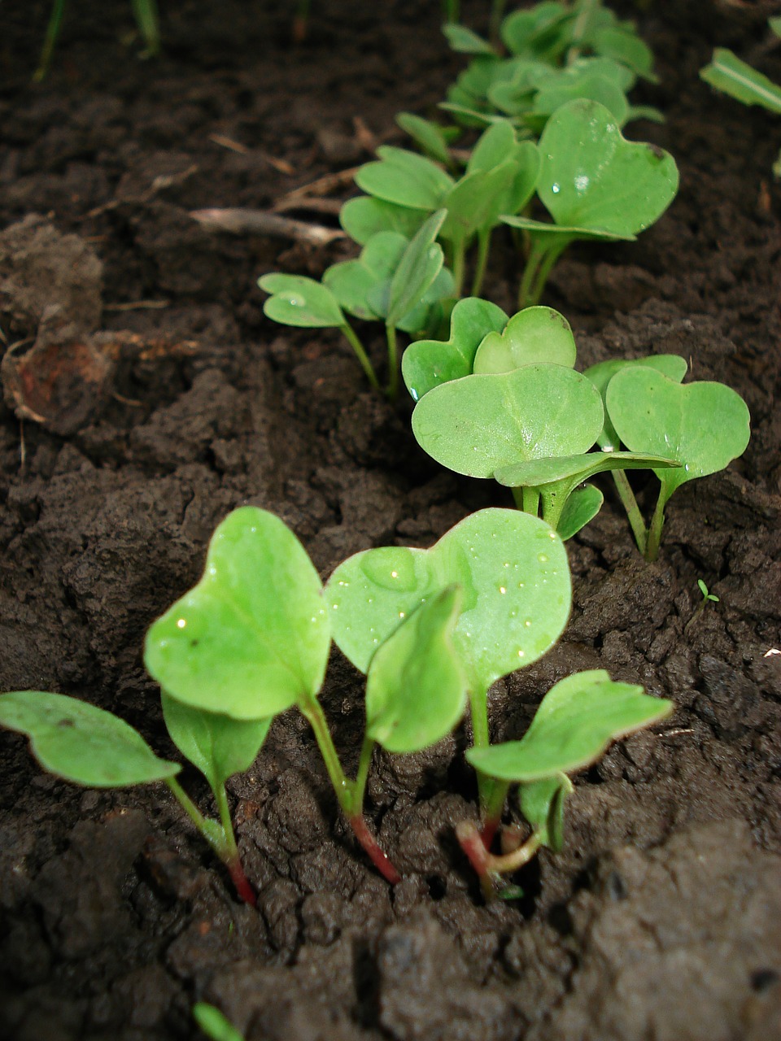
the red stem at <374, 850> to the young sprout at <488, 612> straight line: 1.0 inches.
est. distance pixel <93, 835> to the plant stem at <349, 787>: 1.0 inches.
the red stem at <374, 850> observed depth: 3.8 inches.
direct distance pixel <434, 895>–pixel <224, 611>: 1.4 inches.
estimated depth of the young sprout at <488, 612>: 3.8 inches.
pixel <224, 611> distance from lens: 3.5 inches.
